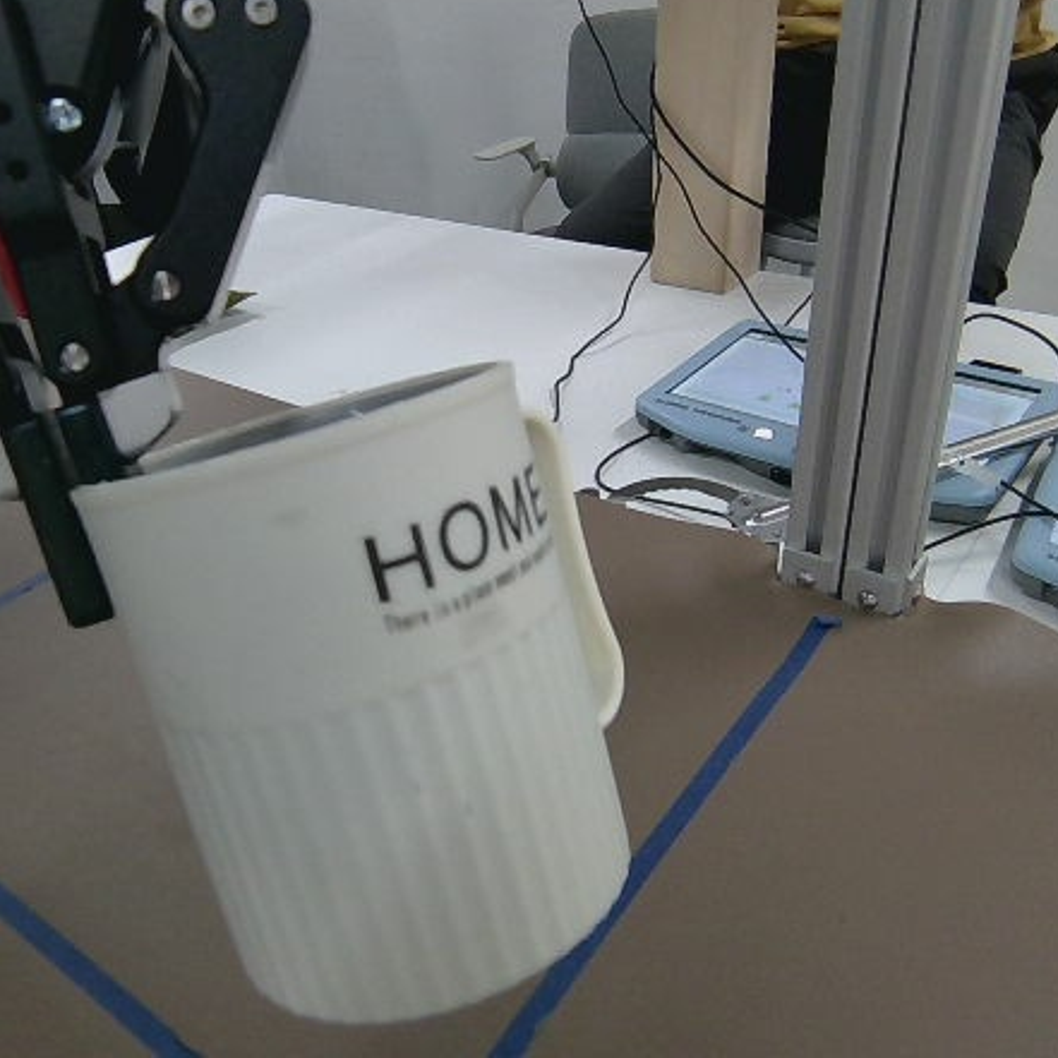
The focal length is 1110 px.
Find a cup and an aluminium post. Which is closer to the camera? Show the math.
Cup: at (397, 701), depth ≈ 19.6 cm
Aluminium post: at (915, 243), depth ≈ 47.8 cm
Depths: 19.6 < 47.8
Closer: cup
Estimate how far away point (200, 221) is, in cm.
21.5
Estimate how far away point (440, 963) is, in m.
0.206
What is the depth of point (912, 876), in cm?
43.1
